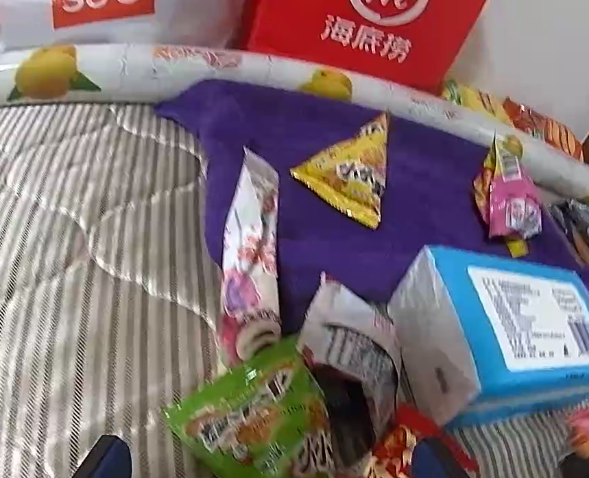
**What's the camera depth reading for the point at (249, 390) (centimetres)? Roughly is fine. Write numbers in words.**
Sixteen centimetres.

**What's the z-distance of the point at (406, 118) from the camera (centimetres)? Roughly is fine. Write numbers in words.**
Forty-one centimetres.

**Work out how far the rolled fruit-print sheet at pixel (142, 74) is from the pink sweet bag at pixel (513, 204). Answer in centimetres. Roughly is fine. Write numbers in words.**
Thirty-three centimetres.

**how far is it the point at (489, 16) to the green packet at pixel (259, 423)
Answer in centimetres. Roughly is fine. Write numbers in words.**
Sixty-two centimetres.

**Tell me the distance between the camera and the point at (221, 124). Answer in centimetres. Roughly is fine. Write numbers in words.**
Twenty-eight centimetres.

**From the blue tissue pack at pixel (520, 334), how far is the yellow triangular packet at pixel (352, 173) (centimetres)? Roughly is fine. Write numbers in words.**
Sixteen centimetres.

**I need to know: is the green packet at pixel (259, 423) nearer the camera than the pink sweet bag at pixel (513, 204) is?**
Yes.

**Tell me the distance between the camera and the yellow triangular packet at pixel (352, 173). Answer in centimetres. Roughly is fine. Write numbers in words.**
Thirty centimetres.

